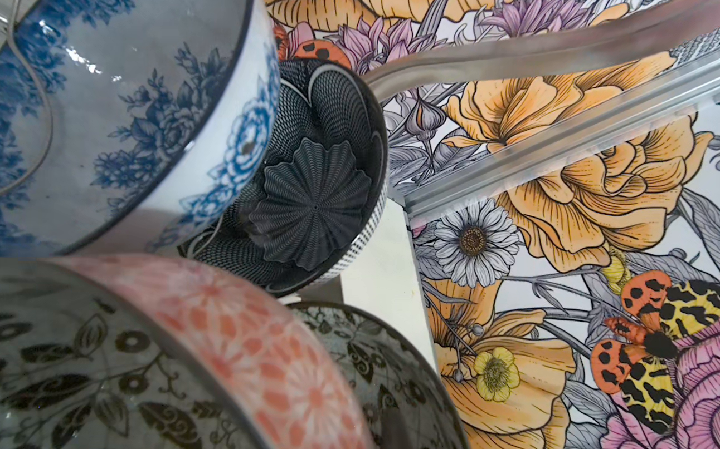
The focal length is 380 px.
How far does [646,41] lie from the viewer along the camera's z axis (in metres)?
0.155

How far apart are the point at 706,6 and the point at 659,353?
0.372 metres

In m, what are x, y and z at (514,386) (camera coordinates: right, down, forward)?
(0.191, 0.188, 0.465)

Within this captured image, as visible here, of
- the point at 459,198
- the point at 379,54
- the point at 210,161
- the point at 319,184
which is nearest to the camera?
the point at 210,161

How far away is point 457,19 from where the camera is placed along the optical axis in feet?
1.033

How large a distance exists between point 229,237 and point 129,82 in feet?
0.259

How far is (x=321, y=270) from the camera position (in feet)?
0.482

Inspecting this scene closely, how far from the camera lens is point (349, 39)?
0.316 m

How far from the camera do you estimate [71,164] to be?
0.149 m

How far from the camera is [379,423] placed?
162 mm

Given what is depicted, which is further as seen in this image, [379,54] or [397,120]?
[397,120]

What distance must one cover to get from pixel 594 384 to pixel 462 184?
0.276m

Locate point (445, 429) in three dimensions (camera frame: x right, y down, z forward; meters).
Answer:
(0.026, 0.059, 0.116)

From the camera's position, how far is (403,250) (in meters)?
0.464

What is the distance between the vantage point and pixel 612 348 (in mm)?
418

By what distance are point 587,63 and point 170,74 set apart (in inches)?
7.39

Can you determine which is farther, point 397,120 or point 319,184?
point 397,120

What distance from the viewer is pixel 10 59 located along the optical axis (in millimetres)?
140

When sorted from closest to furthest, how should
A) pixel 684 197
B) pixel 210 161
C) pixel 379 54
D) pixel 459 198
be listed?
pixel 210 161 < pixel 379 54 < pixel 684 197 < pixel 459 198

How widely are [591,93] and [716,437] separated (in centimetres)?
35.0

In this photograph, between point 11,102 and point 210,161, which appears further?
point 11,102

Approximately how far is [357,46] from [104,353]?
289 millimetres

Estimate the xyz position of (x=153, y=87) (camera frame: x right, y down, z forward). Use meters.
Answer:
(-0.090, -0.056, 0.164)
